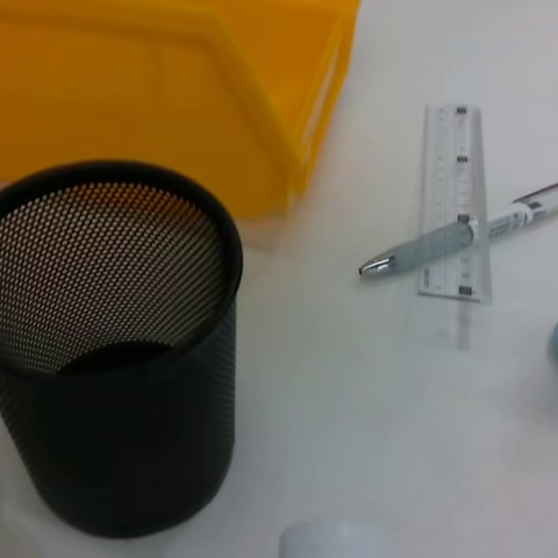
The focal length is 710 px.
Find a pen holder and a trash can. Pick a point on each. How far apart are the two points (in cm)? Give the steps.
Pen holder: pixel (104, 349), depth ≈ 28.5 cm
Trash can: pixel (122, 430), depth ≈ 19.1 cm
Difference across the image ≈ 2.2 cm
Depth difference = 28.5 - 19.1 = 9.4 cm
Distance = √(difference across the image² + depth difference²) = √(2.2² + 9.4²) = 9.7 cm
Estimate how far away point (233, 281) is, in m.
0.187
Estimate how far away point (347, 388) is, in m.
0.284
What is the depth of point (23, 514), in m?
0.255
